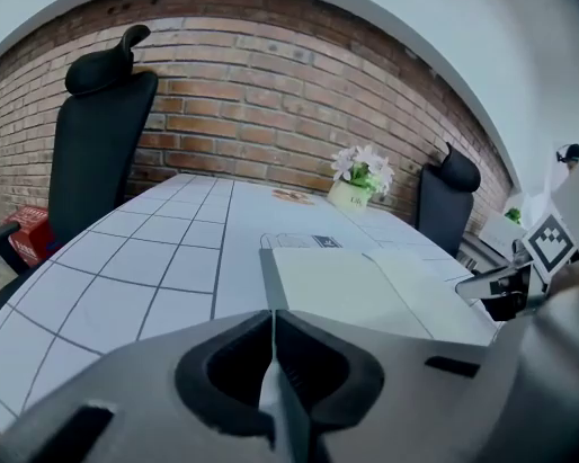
Input: How far off is the surface at 237,238 from whoever took this picture? A rough figure will do.
Output: 22 cm
Input: What's the depth to the surface at 395,96? A rough figure will do.
Output: 51 cm
Input: Give me the range from the camera to the surface at 346,241. A rough figure will do.
Output: 30 cm
Input: What's the length of the vector from the surface at 380,301 to the surface at 237,238? A rough figure will do.
Output: 19 cm
Input: Is the surface at 338,273 at a shallower depth than the surface at 380,301? Return a boolean.
Output: false
Input: How far does the camera sit from the surface at 189,297? A rough figure will do.
Output: 12 cm
Input: Estimate how far from the lens the surface at 230,260 is. A rough figure will do.
Output: 18 cm
Input: Distance, the surface at 346,241 to the surface at 189,297? A rough figure will do.
Output: 26 cm
